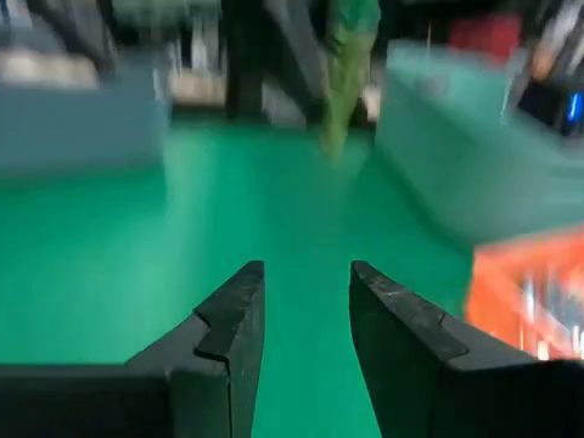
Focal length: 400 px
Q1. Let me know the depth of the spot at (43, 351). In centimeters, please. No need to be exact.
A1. ~23 centimeters

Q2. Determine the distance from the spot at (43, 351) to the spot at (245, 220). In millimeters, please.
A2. ~188 millimeters

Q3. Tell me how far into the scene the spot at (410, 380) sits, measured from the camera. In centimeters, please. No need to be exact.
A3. ~7 centimeters

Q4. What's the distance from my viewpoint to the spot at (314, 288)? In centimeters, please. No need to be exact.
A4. ~31 centimeters

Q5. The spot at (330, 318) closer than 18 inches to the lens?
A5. yes

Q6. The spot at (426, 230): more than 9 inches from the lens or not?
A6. yes

